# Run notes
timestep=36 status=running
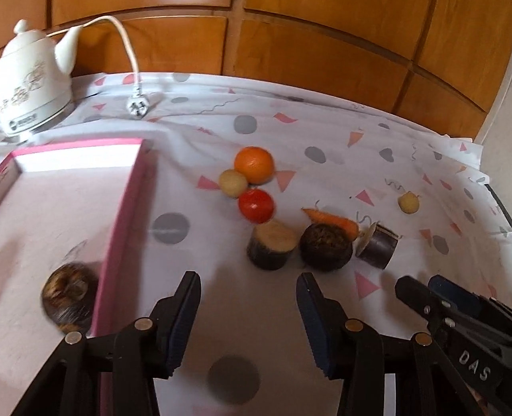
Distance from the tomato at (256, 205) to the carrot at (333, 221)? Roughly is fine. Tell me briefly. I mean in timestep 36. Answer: They're about 7 cm apart.
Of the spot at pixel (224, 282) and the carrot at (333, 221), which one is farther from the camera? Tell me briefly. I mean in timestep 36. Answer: the carrot at (333, 221)
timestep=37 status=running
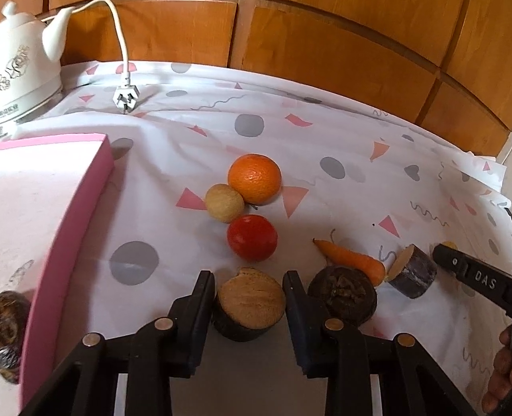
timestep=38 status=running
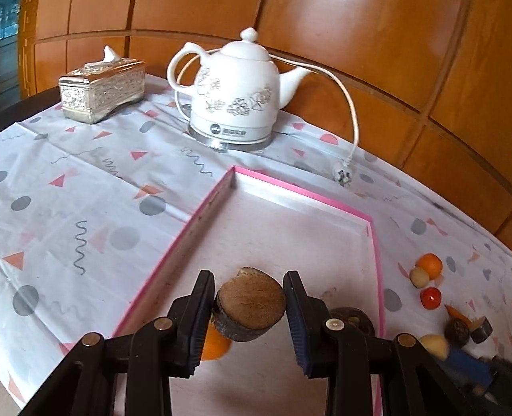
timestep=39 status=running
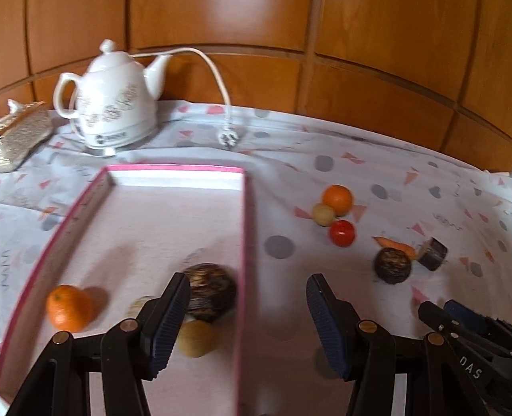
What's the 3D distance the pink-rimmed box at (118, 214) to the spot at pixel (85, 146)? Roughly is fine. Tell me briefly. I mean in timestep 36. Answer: It comes to 12 cm.
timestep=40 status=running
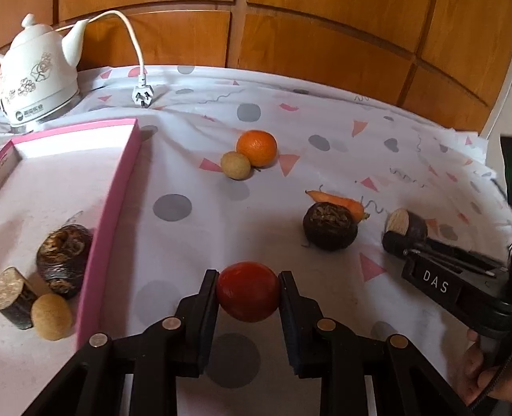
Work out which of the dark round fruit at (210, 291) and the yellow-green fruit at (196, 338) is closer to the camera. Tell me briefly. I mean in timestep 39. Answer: Going with the yellow-green fruit.
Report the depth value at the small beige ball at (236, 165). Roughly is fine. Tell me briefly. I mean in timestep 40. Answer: About 21 cm from the camera.
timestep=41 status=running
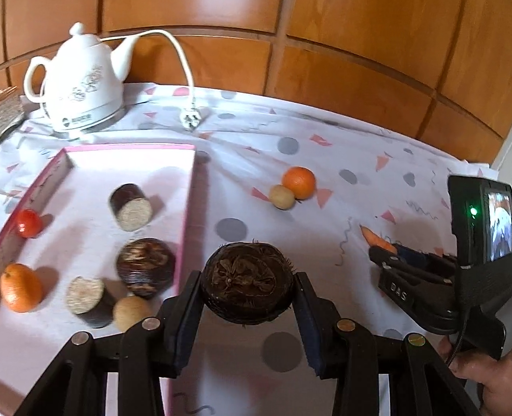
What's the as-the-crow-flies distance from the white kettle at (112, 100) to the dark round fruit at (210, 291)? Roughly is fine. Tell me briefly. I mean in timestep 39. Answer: My estimate is 33 cm.
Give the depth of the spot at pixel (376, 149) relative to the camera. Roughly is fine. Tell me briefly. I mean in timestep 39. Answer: 44 cm.
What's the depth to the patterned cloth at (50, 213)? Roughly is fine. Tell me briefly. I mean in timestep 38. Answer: Close to 20 cm.
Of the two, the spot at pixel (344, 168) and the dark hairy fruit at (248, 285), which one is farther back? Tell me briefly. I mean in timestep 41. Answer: The spot at pixel (344, 168), by depth.
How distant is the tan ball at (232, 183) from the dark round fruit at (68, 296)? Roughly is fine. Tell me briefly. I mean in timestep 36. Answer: Around 16 cm, point to point.
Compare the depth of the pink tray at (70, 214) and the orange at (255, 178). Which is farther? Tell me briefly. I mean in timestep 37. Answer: The orange, by depth.
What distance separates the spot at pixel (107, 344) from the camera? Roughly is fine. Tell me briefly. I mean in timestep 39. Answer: 6 cm from the camera.
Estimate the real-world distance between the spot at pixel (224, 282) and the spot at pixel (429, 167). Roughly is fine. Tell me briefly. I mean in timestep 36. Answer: Straight line: 42 cm.
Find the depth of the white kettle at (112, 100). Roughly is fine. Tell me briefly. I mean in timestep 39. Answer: That's 31 cm.
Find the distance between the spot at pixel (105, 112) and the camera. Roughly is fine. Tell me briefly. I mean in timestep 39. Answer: Depth: 31 cm.
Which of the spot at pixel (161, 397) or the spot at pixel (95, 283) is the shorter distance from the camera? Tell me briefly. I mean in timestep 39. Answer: The spot at pixel (161, 397), I think.
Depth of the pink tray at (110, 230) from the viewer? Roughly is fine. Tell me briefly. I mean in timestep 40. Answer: Somewhere near 14 cm.
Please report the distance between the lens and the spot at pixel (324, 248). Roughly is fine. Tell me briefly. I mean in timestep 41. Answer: The depth is 24 cm.
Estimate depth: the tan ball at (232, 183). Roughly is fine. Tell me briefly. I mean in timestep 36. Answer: The camera is 21 cm from the tan ball at (232, 183).
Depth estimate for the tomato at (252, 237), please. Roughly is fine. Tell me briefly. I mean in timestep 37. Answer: About 14 cm from the camera.
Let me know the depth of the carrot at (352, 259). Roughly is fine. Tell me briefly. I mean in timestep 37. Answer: 16 cm from the camera.
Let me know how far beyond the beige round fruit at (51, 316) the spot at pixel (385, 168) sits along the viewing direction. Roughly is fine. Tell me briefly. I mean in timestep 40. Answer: By about 22 cm.
